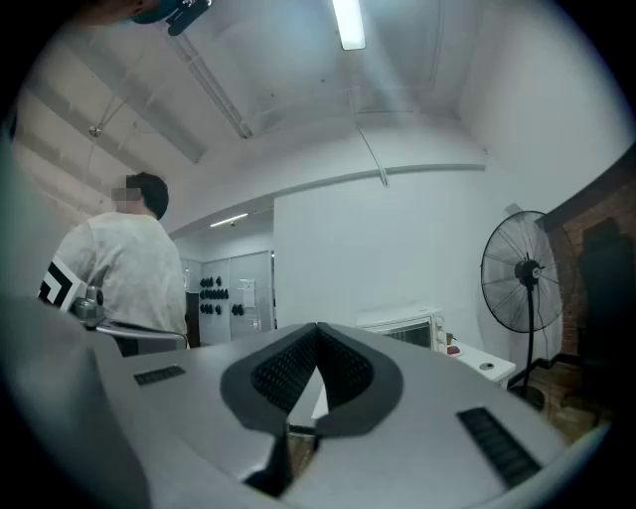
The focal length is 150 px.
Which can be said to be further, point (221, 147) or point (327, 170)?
point (221, 147)

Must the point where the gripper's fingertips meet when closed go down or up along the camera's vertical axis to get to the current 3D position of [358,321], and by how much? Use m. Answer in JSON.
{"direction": "down", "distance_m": 0.280}

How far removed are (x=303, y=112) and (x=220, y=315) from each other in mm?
4365

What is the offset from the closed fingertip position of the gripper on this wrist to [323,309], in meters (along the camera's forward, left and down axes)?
(0.917, -0.037, 0.354)

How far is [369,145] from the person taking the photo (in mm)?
1219

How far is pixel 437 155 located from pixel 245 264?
384.1 centimetres

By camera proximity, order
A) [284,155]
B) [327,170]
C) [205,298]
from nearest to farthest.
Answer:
1. [327,170]
2. [284,155]
3. [205,298]

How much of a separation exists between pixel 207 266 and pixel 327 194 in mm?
4085

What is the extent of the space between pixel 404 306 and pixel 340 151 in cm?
143.4

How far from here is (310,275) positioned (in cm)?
110.2

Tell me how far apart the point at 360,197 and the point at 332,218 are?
29.4cm

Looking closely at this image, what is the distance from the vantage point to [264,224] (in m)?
3.361

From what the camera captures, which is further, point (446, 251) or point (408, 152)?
point (408, 152)

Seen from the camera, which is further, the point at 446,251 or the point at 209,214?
the point at 209,214

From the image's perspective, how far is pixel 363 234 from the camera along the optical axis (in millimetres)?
1094

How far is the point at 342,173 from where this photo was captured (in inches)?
47.37

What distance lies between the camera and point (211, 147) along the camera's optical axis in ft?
6.044

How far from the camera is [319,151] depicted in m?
1.326

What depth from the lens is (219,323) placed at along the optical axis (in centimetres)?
313.2

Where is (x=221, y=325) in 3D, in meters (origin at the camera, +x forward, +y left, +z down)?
(3.105, 2.424, 1.811)

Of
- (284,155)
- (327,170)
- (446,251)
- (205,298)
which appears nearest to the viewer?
(446,251)

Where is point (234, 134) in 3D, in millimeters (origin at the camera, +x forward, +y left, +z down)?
(1727, 1278, -1764)

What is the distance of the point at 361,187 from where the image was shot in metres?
1.191

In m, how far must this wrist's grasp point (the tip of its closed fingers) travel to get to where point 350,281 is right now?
0.966

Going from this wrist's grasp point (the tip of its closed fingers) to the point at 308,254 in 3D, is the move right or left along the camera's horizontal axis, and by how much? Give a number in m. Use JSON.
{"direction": "left", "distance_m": 0.075}

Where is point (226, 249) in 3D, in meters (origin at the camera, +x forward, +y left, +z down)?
(3.526, 2.414, -0.085)

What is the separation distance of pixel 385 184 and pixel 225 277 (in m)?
3.880
